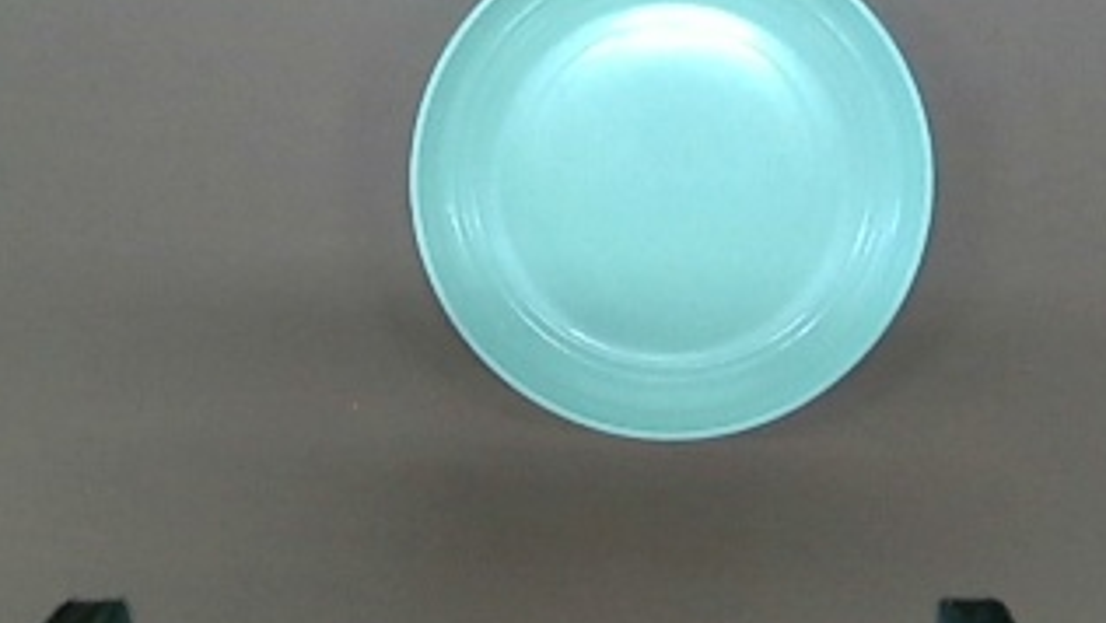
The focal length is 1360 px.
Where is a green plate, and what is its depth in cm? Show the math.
Position in the image: (673, 180)
Endpoints: (411, 180), (936, 180)
Size in the image = 936 - 411 = 525 px
Physical size: about 19.9 cm
Distance = focal length * physical size / size in the image = 1360 * 19.9 / 525 = 51.6 cm
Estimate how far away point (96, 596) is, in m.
0.556
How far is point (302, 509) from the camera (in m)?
0.551
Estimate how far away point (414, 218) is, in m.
0.544
